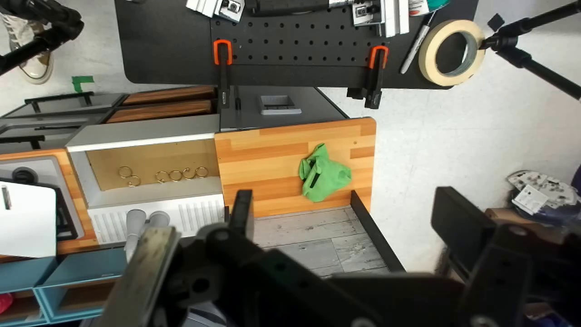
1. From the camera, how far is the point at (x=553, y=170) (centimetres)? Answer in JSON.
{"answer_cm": 163.6}
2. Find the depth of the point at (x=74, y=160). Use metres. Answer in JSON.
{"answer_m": 0.772}
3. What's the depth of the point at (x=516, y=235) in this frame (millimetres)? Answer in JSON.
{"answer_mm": 116}
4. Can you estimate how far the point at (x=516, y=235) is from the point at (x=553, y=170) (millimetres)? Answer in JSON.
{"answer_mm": 1943}
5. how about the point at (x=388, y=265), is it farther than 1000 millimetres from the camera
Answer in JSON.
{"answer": false}
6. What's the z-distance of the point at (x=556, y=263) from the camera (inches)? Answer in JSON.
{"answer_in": 4.4}
